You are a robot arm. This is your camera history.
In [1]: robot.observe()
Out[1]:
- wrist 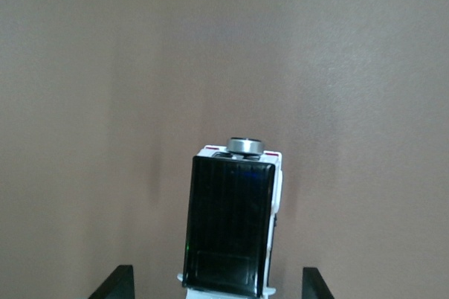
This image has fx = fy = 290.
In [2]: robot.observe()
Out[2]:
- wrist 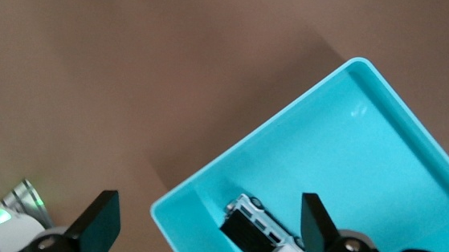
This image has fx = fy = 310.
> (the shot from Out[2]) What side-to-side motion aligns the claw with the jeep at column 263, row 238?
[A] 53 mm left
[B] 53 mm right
[B]
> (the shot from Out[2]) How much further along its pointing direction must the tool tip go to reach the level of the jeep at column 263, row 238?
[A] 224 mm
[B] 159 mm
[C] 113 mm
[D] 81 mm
[A]
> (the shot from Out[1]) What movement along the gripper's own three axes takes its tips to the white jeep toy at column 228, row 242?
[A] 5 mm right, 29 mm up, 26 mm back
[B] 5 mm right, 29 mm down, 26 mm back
[A]
